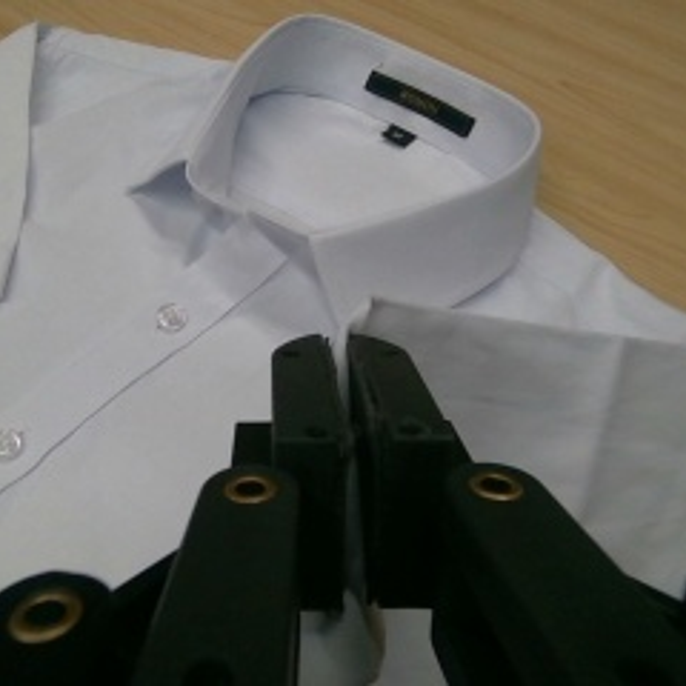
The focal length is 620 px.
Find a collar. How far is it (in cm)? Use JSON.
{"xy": [421, 255], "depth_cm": 22.5}
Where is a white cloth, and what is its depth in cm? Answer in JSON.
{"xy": [21, 261], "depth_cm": 26.3}
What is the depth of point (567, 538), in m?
0.06
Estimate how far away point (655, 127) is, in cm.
30.5
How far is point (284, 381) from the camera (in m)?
0.10
